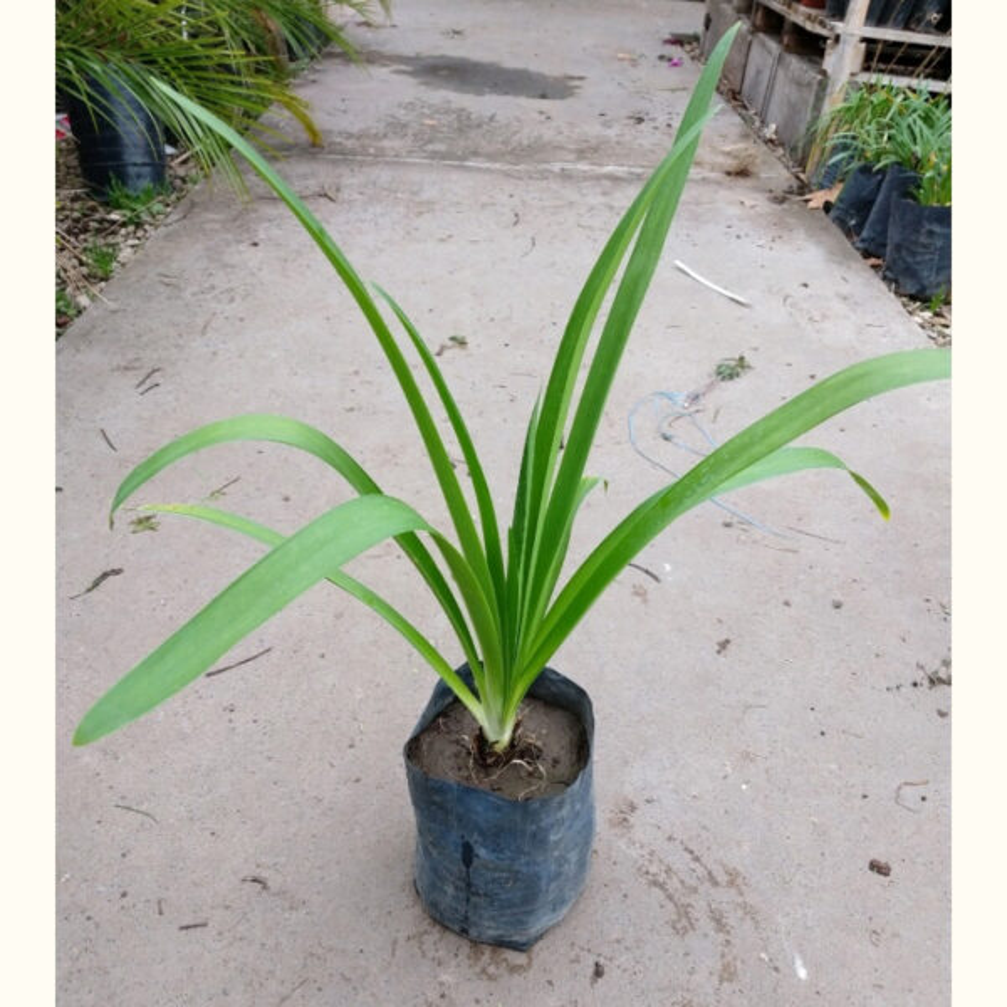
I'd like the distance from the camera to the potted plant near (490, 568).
Close to 1.00 m.
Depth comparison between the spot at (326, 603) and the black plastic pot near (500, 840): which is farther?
Farther: the spot at (326, 603)
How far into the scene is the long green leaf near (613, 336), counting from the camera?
I'd say 0.91 m.
